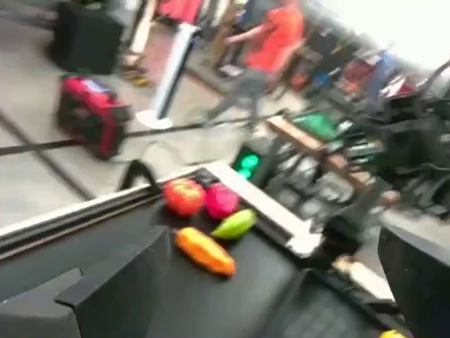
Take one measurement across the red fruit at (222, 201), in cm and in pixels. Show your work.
Physical span ≈ 7.7 cm
Endpoints: (222, 184), (222, 218)
Span in the image = 218 - 184 = 34 px
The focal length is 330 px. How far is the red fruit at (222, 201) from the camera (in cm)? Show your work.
Distance = focal length * physical span / span in the image = 330 * 7.7 / 34 = 74.7 cm
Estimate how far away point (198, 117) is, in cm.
375.2
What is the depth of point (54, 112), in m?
2.43
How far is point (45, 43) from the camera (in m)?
3.43
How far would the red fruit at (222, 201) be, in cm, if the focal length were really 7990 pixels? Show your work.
Distance = focal length * physical span / span in the image = 7990 * 7.7 / 34 = 1809.5 cm
